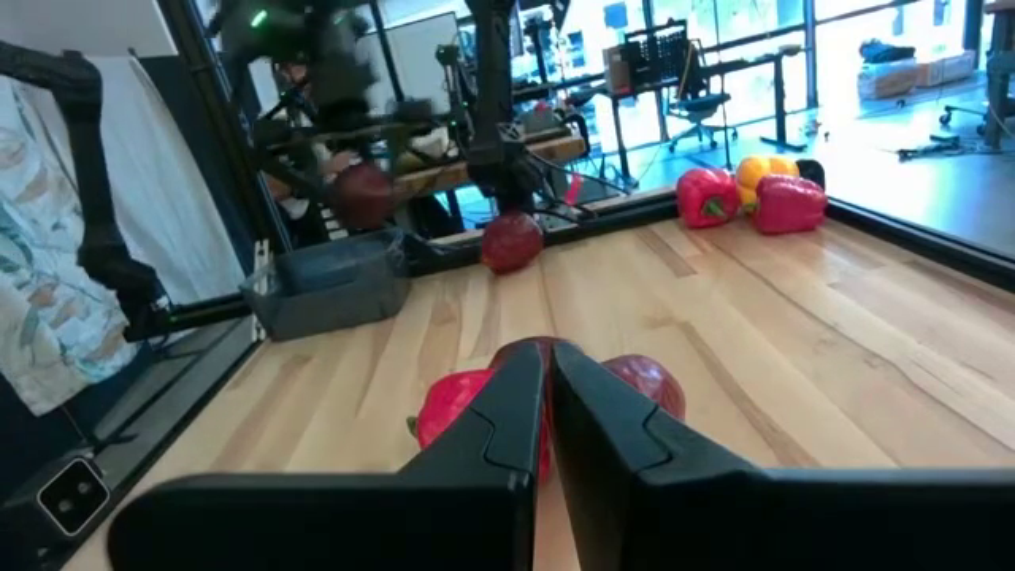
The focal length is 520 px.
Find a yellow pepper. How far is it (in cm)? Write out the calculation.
Pixel: (755, 167)
Edges: (738, 193), (783, 157)
Apparent size = sqrt((783 - 738)^2 + (193 - 157)^2) = 58 px
True size ≈ 7.1 cm
Distance = focal length * true size / apparent size = 520 * 7.1 / 58 = 63.7 cm
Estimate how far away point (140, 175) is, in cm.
261.1
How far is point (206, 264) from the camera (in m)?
2.986
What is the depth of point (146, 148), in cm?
268.9
